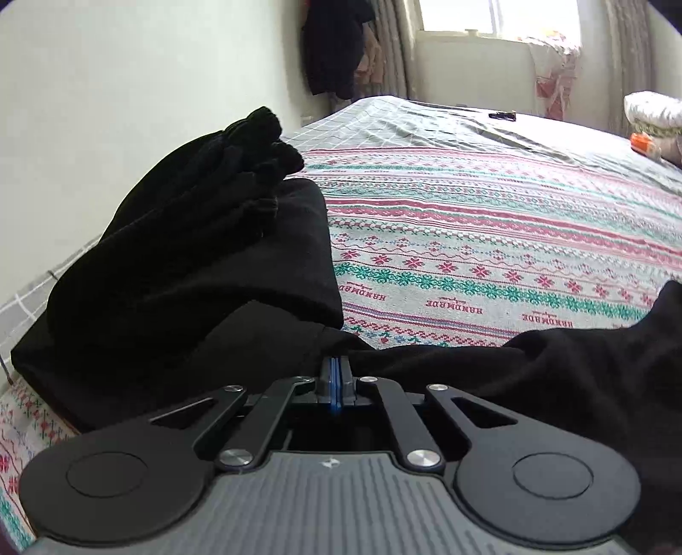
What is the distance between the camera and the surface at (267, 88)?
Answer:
1.66 m
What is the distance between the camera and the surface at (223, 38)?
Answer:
1.23 m
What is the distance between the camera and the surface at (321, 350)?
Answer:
0.15 m
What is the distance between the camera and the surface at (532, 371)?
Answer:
0.13 m
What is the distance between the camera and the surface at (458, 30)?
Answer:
1.68 m
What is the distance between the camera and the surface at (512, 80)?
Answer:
1.70 m
